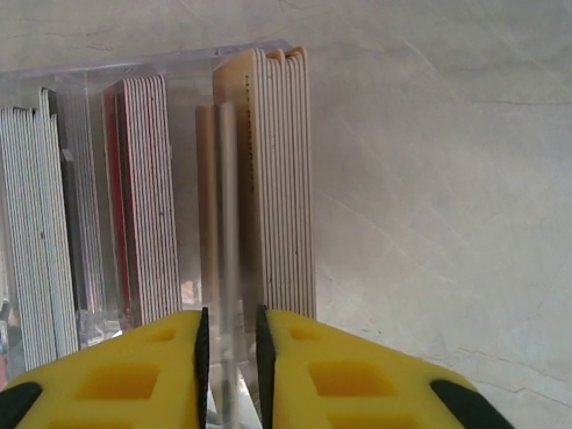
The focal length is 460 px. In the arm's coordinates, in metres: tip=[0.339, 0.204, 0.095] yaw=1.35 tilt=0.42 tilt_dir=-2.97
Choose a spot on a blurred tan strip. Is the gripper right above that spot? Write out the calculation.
Blurred tan strip: pixel (228, 220)
Going straight down, the gripper lands at: (243, 301)
Offset right in the picture: about -0.003 m
Offset up in the picture: about 0.020 m
Picture right, in the arm's axes = (cos(yaw), sin(yaw)) = (cos(1.35), sin(1.35)) = (0.219, 0.976)
Picture up, in the arm's axes = (-sin(yaw), cos(yaw)) = (-0.976, 0.219)
Move = offset right * picture right + offset up * picture up = -0.003 * (0.219, 0.976) + 0.020 * (-0.976, 0.219) = (-0.020, 0.001) m
New position = tip + move = (0.339, 0.204) + (-0.020, 0.001) = (0.319, 0.205) m
Distance to move = sqrt((-0.020)^2 + 0.001^2) = 0.02002 m
Lined up (within 0.02 m)? 0.02002 >= 0.02, so no
